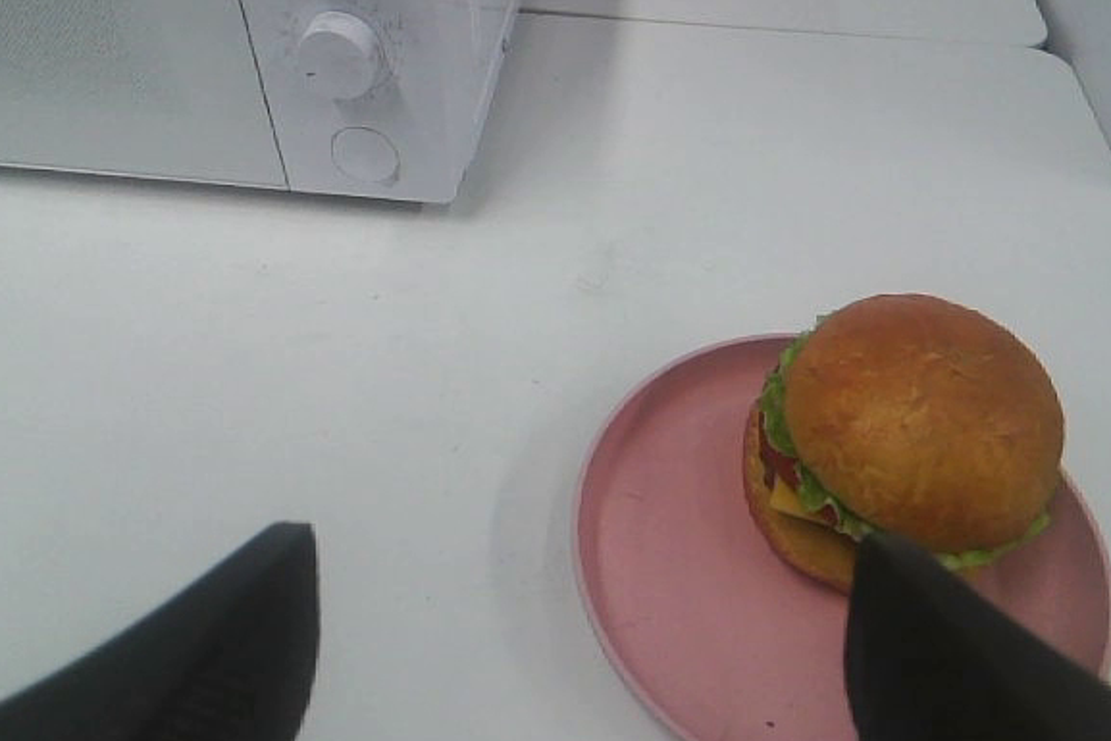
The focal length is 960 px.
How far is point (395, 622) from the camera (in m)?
0.377
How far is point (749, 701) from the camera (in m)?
0.354
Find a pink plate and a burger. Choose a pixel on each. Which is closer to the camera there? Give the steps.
Pink plate: pixel (723, 639), depth ≈ 36.9 cm
Burger: pixel (907, 418), depth ≈ 33.1 cm
Depths: 33.1 < 36.9
Answer: burger
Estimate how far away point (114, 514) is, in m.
0.409
